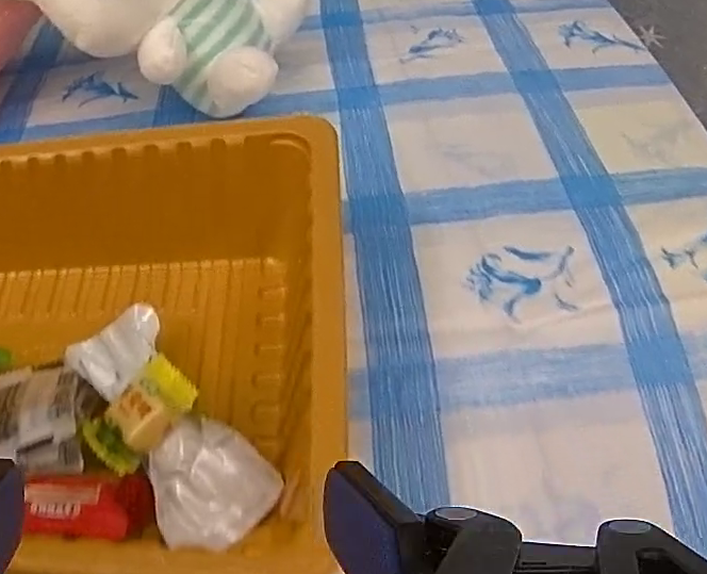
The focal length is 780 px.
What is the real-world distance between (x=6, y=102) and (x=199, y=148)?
25.5cm

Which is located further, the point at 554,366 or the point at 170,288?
the point at 170,288

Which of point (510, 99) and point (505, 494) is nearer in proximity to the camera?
point (505, 494)

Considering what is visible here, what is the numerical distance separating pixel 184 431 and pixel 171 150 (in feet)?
0.43

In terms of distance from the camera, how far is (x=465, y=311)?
0.36 meters

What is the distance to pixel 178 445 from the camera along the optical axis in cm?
28.2

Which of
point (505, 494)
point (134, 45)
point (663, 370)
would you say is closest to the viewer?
point (505, 494)

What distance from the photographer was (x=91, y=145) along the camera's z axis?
35.0 centimetres

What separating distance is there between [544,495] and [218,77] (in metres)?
0.28

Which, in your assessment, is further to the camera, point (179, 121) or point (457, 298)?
point (179, 121)

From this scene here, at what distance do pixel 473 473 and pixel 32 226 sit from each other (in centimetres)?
23.8

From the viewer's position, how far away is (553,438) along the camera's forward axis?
0.31 metres

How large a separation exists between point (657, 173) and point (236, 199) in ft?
0.76

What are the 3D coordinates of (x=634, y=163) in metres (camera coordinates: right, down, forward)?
(0.160, -0.067, 0.426)

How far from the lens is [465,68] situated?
19.82 inches

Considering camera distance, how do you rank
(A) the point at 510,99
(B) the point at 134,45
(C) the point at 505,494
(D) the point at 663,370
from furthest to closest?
(A) the point at 510,99 → (B) the point at 134,45 → (D) the point at 663,370 → (C) the point at 505,494

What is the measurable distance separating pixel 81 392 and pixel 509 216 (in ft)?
0.74

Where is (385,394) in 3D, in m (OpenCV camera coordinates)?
(0.014, 0.045, 0.333)

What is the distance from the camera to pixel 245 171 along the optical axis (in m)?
0.35

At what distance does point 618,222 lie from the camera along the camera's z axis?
39.4cm

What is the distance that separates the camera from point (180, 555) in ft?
0.72

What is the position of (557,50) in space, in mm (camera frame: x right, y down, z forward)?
(144, -157, 515)

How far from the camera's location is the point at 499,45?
0.52 metres
